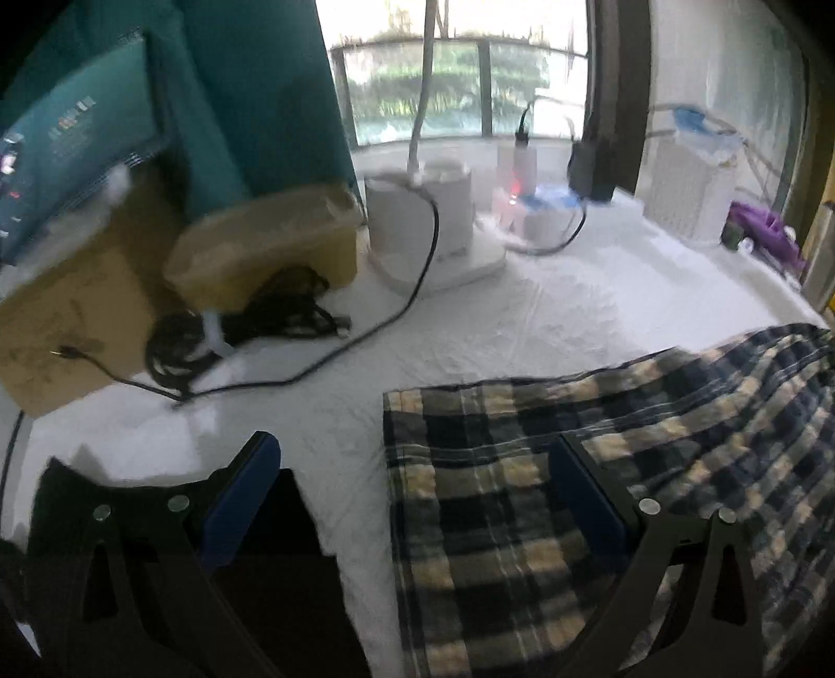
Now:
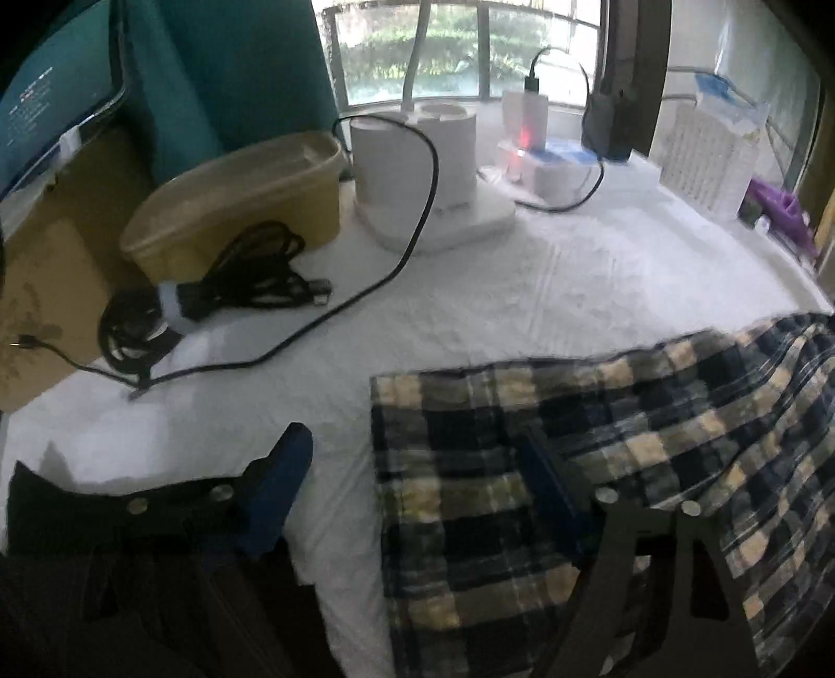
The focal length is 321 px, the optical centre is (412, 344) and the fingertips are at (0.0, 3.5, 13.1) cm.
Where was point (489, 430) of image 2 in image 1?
[476, 432]
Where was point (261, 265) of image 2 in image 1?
[291, 302]
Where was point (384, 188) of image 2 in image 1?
[394, 240]
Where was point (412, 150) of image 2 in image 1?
[417, 208]
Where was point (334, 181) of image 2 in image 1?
[352, 231]
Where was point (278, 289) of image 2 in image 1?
[306, 322]
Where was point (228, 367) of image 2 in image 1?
[263, 385]
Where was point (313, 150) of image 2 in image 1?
[333, 203]
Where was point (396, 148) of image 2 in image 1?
[403, 206]
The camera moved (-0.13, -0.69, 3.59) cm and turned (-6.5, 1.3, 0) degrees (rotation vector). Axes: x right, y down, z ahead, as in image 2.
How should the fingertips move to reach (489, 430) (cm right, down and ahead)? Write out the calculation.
Same point in image 1: (476, 432)
Lens distortion: small
Corrected for the turn = (476, 432) rotated by (6.5, -1.3, 0) degrees = (467, 394)
Disparity in y = 394 - 430 = -36 px
Pixels from centre = 394 - 344 = 50 px
Depth = (focal length × move down - pixels from centre × move ahead) / disparity = (321 × (-0.69) - 50 × 3.59) / (-36) = (-221.49 - 179.5) / (-36) = -400.99 / (-36) = 11.1 cm
Right of the camera ≈ 2.8 cm
Down from the camera ≈ 3.1 cm
Offset = (right, down, depth) - fingertips = (2.8, 3.1, 11.1) - (0.0, 3.5, 13.1) = (2.8, -0.4, -2.0) cm
Would the fingertips close on that exact spot? maybe
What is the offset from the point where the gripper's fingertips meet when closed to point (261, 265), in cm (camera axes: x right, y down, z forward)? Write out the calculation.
Same point in image 1: (291, 302)
Lens distortion: too large to triangulate
Depth by eye ≈ 16.0 cm
Right of the camera ≈ -8.4 cm
Down from the camera ≈ -4.4 cm
Offset = (right, down, depth) - fingertips = (-8.4, -4.4, 16.0) - (0.0, 3.5, 13.1) = (-8.4, -7.9, 2.9) cm
Would the fingertips close on that exact spot? no
